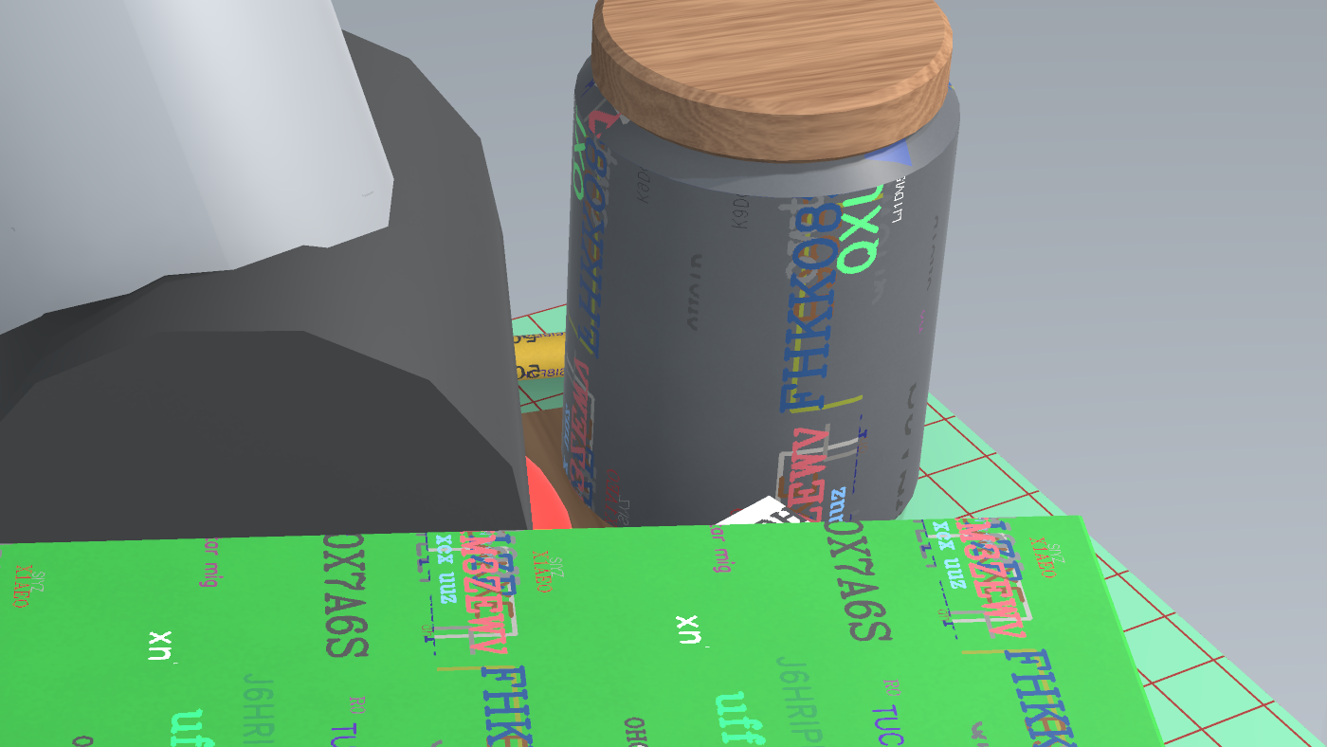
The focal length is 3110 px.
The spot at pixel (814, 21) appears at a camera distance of 67.6 centimetres.
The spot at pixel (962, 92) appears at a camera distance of 280.5 centimetres.
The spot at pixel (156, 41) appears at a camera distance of 44.6 centimetres.
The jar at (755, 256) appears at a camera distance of 66.1 centimetres.
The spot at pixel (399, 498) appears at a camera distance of 47.4 centimetres.
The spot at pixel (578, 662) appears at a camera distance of 37.7 centimetres.
